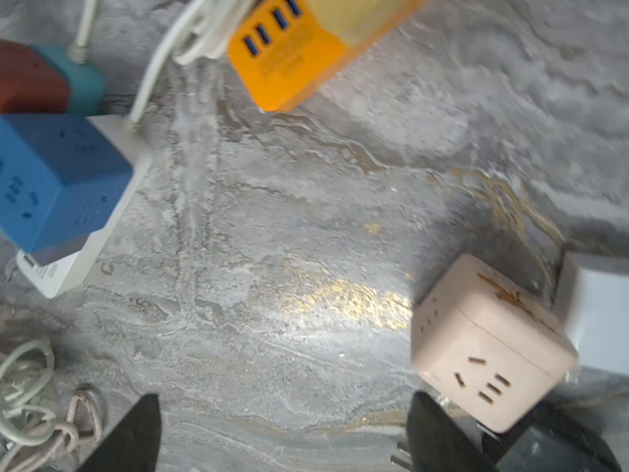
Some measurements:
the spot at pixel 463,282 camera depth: 205 millimeters
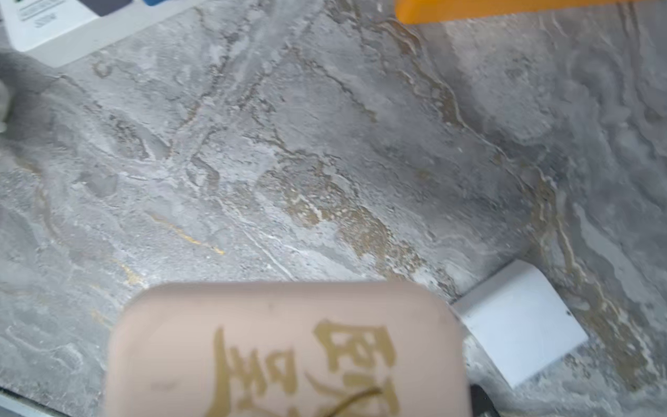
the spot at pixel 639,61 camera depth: 248 millimeters
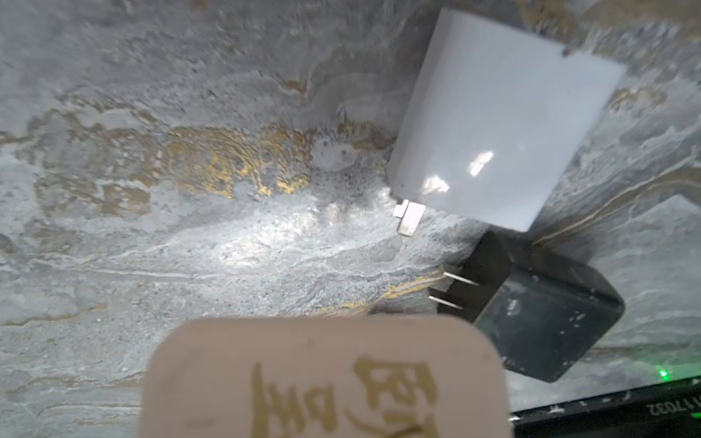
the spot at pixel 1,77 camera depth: 129 millimeters
